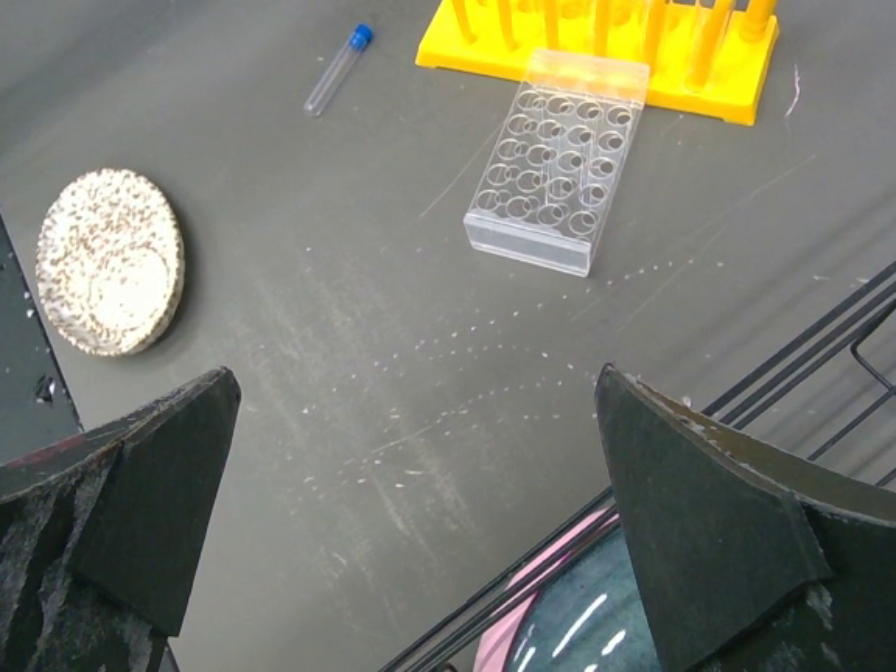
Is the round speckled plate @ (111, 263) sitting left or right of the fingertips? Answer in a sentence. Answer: To center on the round speckled plate @ (111, 263), the arm must translate left.
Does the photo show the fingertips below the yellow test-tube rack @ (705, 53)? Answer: Yes.
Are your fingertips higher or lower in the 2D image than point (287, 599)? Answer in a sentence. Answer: The fingertips are higher in the 2D image.
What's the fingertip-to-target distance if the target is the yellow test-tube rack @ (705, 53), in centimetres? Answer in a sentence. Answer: Distance from the claw tips to the yellow test-tube rack @ (705, 53) is estimated at 31.6cm.
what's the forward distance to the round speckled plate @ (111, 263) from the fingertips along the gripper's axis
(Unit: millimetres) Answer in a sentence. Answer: The forward offset of the round speckled plate @ (111, 263) from the gripper's fingertips along the gripper's axis is 229mm.
